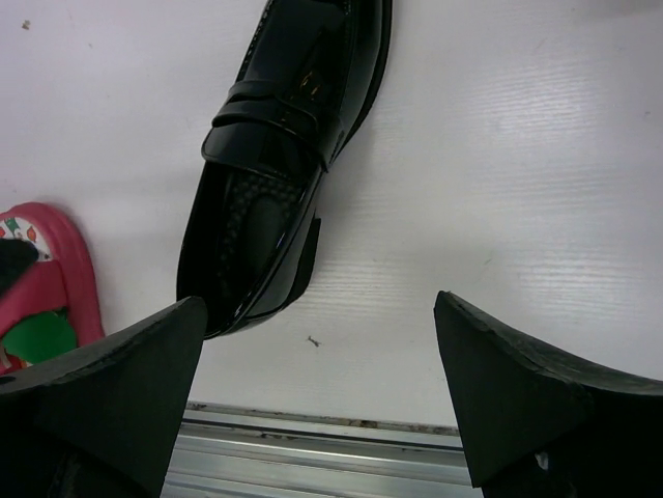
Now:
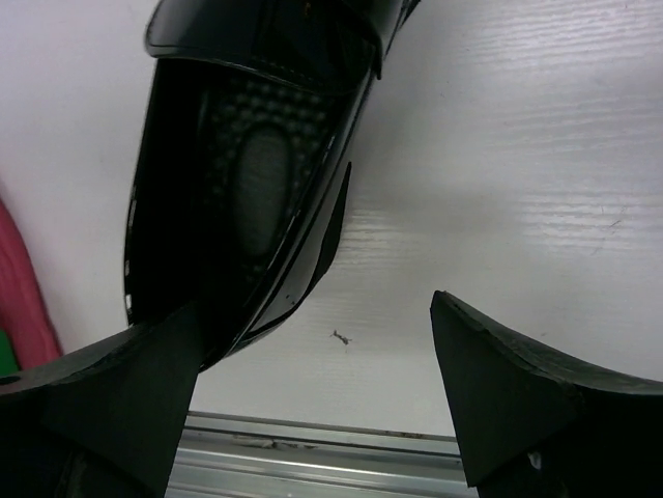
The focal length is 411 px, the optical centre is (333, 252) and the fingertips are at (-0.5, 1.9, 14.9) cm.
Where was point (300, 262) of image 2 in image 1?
[278, 274]
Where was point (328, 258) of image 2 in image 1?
[305, 280]
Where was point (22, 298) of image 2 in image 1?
[86, 308]
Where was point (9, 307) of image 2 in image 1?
[77, 314]
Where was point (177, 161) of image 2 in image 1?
[211, 216]
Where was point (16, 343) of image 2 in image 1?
[79, 342]
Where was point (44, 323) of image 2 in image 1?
[98, 328]
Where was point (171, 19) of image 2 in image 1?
[216, 142]
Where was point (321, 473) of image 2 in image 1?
[302, 456]
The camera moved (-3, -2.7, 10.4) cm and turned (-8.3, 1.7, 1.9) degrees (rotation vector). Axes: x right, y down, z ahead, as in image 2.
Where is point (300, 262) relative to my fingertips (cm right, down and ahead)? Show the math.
Same point in image 1: (278, 274)
Lens distortion: small
With the camera's turn undone = (278, 274) rotated by (8.3, -1.7, -1.9) degrees = (265, 216)
Shift in y = 216 - 262 = -46 px
Pixels from centre = 216 - 252 = -36 px
Depth = (focal length * move down - pixels from centre * move ahead) / shift = (411 * (-2.7) - (-36) * 10.4) / (-46) = (-1109.7 - (-374.4)) / (-46) = -735.3 / (-46) = 16.0 cm
Right of the camera = (x - centre x) * depth / focal length = (300 - 333) * 16.0 / 411 = -1.3 cm
Down from the camera = (y - centre y) * depth / focal length = (262 - 252) * 16.0 / 411 = 0.4 cm
Offset = (right, down, depth) - fingertips = (-1.3, 0.4, 16.0) - (-0.5, 1.9, 14.9) = (-0.8, -1.5, 1.1) cm
Would closing now pinch that exact spot? no
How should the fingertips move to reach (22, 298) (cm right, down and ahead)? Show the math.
Same point in image 1: (86, 308)
Lens distortion: small
With the camera's turn undone = (86, 308) rotated by (8.3, -1.7, -1.9) degrees = (73, 257)
Shift in x = 73 - 22 = 51 px
Pixels from centre = 73 - 333 = -260 px
Depth = (focal length * move right - pixels from centre * move ahead) / shift = (411 * (-3) - (-260) * 10.4) / 51 = (-1233 - (-2704)) / 51 = 1471 / 51 = 28.8 cm
Right of the camera: about -22.2 cm
Down from the camera: about 3.3 cm
Offset = (right, down, depth) - fingertips = (-22.2, 3.3, 28.8) - (-0.5, 1.9, 14.9) = (-21.7, 1.4, 13.9) cm
Would closing now pinch that exact spot? no
